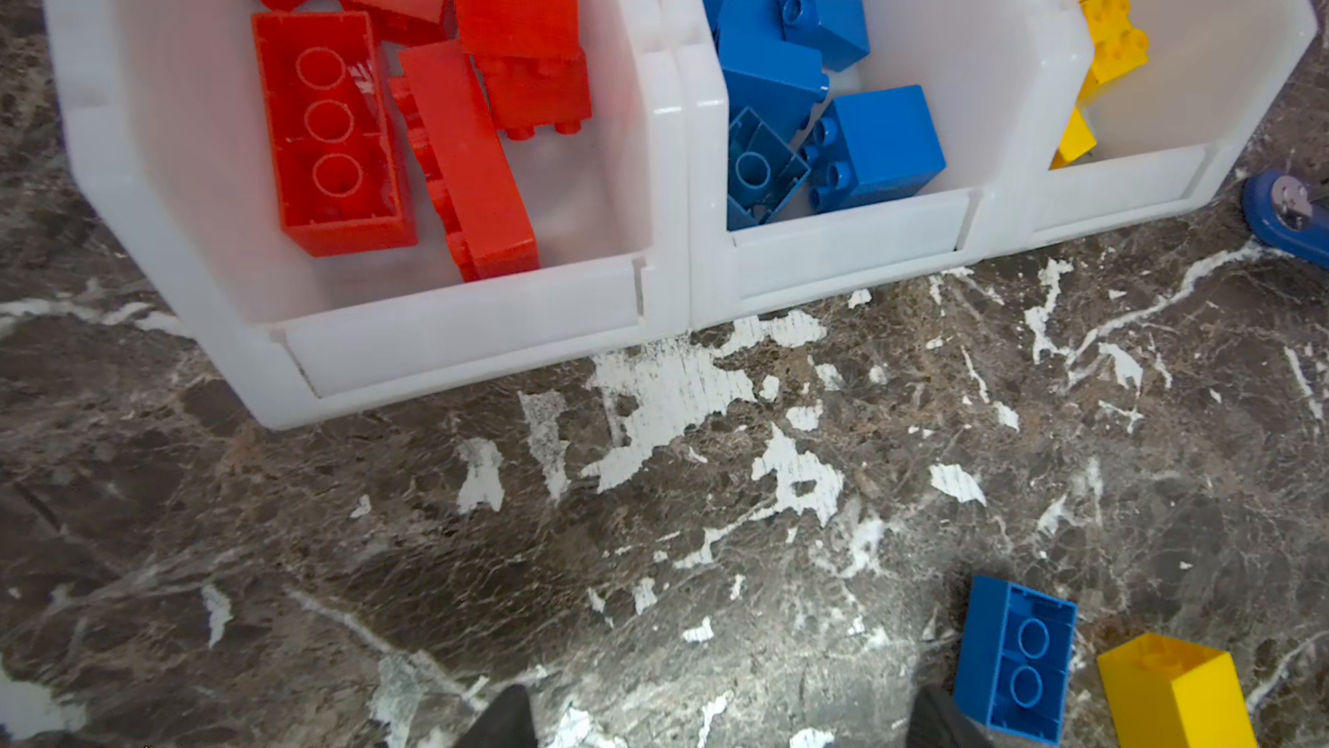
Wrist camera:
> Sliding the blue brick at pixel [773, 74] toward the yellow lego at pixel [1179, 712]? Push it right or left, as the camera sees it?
right
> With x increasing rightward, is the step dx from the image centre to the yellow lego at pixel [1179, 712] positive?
yes
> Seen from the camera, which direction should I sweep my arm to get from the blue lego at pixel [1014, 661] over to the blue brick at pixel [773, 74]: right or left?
left
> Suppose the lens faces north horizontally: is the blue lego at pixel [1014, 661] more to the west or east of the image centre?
east
